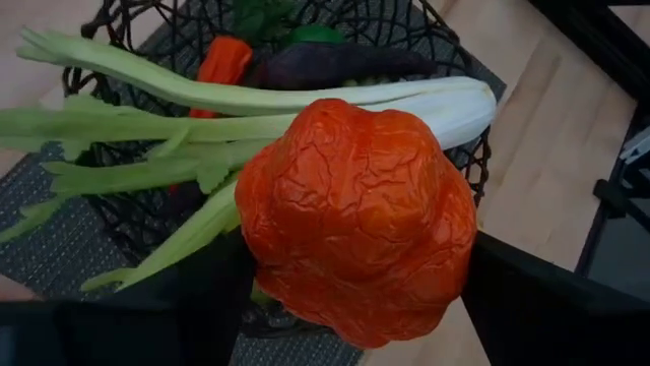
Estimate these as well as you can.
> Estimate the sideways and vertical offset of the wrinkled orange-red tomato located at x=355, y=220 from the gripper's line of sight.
left by 0.4 centimeters, up by 2.3 centimeters
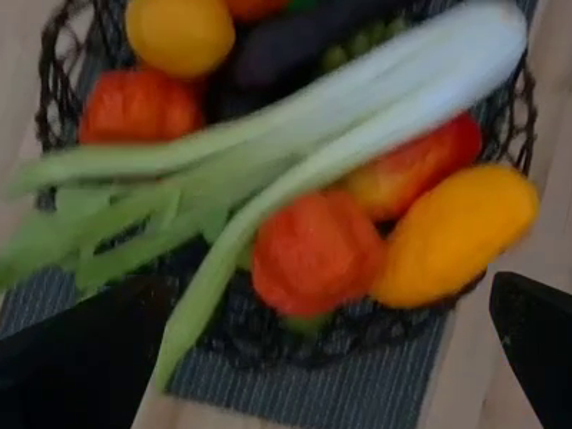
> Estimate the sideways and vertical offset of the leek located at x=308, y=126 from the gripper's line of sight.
left by 0.4 centimeters, up by 1.4 centimeters
